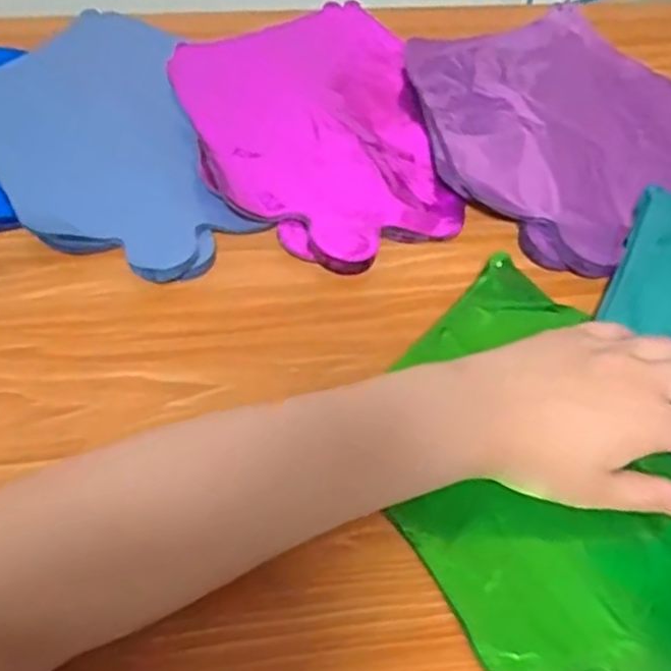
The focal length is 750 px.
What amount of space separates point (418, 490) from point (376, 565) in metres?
0.055

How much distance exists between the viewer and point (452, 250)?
0.512m

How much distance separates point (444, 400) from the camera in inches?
13.74

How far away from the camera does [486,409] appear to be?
13.83 inches

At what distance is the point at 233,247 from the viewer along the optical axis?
1.598 feet

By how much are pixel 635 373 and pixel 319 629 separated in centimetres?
19.6

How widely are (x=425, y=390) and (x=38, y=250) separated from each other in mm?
274

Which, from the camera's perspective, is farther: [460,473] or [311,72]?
[311,72]

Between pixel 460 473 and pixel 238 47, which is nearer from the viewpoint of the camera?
pixel 460 473

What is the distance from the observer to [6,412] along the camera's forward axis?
40.4 centimetres

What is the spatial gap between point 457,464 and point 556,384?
61mm

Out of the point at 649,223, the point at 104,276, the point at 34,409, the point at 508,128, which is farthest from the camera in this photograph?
the point at 508,128

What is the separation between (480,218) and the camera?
1.723ft

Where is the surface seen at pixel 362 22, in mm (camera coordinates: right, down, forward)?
(20, -248, 637)

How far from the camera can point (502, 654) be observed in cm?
34.8

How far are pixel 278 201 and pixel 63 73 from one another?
0.227 m

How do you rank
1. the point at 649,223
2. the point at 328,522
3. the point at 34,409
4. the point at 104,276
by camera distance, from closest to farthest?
the point at 328,522, the point at 34,409, the point at 104,276, the point at 649,223

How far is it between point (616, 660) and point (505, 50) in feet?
1.538

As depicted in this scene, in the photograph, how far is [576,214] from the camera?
528mm

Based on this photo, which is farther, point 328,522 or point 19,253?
point 19,253

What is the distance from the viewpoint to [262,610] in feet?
1.146

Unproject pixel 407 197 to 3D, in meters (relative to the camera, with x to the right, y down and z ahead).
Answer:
(0.048, -0.092, 0.528)

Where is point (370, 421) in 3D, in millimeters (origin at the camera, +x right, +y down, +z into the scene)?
(15, 39, 337)
